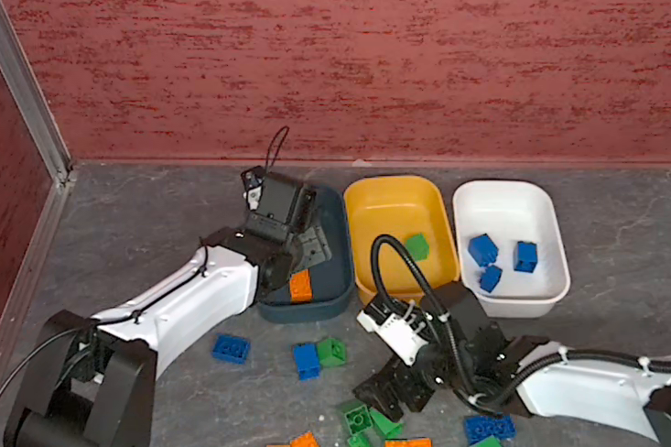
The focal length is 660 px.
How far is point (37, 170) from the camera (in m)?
1.223
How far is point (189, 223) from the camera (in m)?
1.163
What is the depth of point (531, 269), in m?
1.076
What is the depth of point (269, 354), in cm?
99.0
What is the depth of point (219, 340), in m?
0.987
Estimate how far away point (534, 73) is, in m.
1.104
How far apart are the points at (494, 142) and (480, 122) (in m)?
0.061
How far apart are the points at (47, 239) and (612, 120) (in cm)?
102.9
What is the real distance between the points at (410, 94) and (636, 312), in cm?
51.0
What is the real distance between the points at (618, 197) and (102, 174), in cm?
94.8
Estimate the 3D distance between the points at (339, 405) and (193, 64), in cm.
59.7
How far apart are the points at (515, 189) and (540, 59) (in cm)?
21.4
